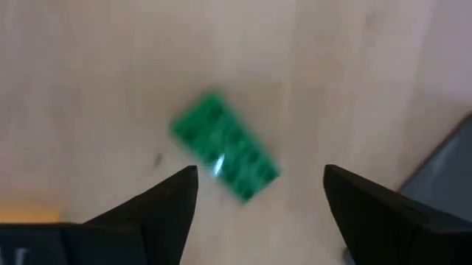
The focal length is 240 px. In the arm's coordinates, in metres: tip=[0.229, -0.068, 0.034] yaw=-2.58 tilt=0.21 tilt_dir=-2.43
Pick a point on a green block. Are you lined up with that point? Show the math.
Green block: at (209, 129)
Spot straight below the gripper: (248, 156)
Offset right in the picture ≈ -0.020 m
Offset up in the picture ≈ 0.016 m
Picture right, in the arm's axes = (cos(yaw), sin(yaw)) = (cos(-2.58), sin(-2.58)) = (-0.846, -0.533)
Picture up, in the arm's axes = (-sin(yaw), cos(yaw)) = (0.533, -0.846)
Move = offset right × picture right + offset up × picture up = -0.020 × (-0.846, -0.533) + 0.016 × (0.533, -0.846) = (0.025, -0.003) m
Goal = tip + move = (0.229, -0.068) + (0.025, -0.003) = (0.254, -0.071) m
Length of the move = √(0.025² + (-0.003)²) = 0.025 m
Lined up (within 0.02 m)? 0.025 ≥ 0.02, so no
